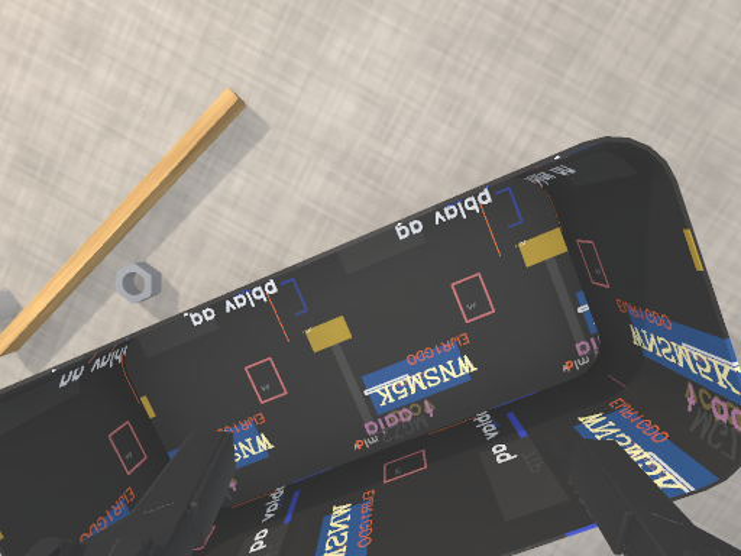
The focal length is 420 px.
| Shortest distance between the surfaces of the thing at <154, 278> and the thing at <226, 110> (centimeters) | 2 |
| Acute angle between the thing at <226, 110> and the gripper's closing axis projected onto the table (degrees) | 45 |
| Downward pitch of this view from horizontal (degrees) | 82 |
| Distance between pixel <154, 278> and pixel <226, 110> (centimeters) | 13 |
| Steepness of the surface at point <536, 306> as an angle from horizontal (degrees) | 0 |
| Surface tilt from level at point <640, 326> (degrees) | 90 |
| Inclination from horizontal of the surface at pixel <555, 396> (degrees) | 90 |
